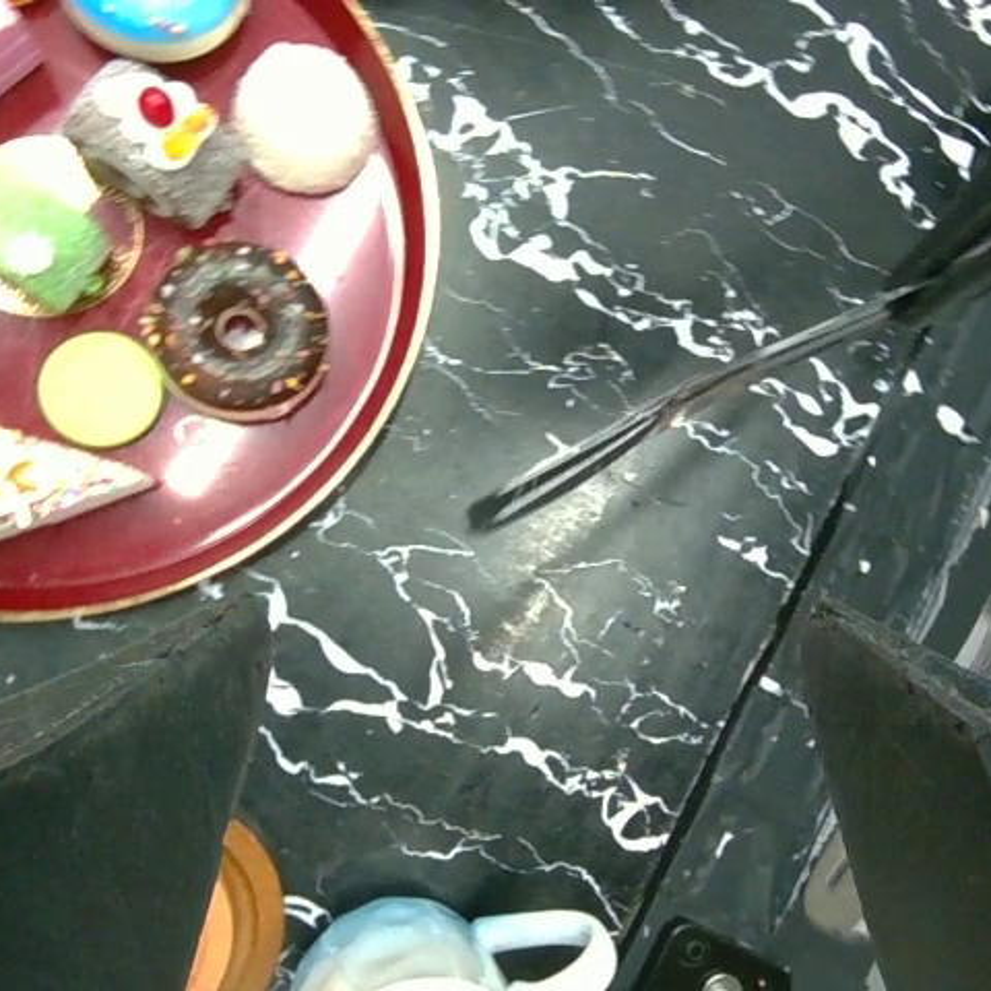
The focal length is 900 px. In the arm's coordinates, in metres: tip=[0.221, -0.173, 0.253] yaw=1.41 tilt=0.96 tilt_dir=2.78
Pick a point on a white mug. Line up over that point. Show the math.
White mug: at (409, 954)
Spot straight below the gripper: (381, 576)
Offset right in the picture ≈ 0.005 m
Offset up in the picture ≈ -0.131 m
Picture right, in the arm's axes = (cos(yaw), sin(yaw)) = (cos(1.41), sin(1.41)) = (0.160, 0.987)
Picture up, in the arm's axes = (-sin(yaw), cos(yaw)) = (-0.987, 0.160)
Move = offset right · picture right + offset up · picture up = 0.005 · (0.160, 0.987) + (-0.131) · (-0.987, 0.160) = (0.130, -0.016) m
Goal = tip + move = (0.221, -0.173) + (0.130, -0.016) = (0.351, -0.189) m
Distance to move = √(0.130² + (-0.016)²) = 0.131 m
Lined up before moving (within 0.02 m)? 0.131 ≥ 0.02, so no
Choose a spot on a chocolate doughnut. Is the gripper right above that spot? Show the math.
Chocolate doughnut: at (238, 327)
Spot straight below the gripper: (381, 576)
Offset right in the picture ≈ -0.058 m
Offset up in the picture ≈ 0.095 m
Picture right, in the arm's axes = (cos(yaw), sin(yaw)) = (cos(1.41), sin(1.41)) = (0.160, 0.987)
Picture up, in the arm's axes = (-sin(yaw), cos(yaw)) = (-0.987, 0.160)
Move = offset right · picture right + offset up · picture up = -0.058 · (0.160, 0.987) + 0.095 · (-0.987, 0.160) = (-0.103, -0.042) m
Goal = tip + move = (0.221, -0.173) + (-0.103, -0.042) = (0.118, -0.215) m
Distance to move = √((-0.103)² + (-0.042)²) = 0.111 m
Lined up (within 0.02 m)? 0.111 ≥ 0.02, so no
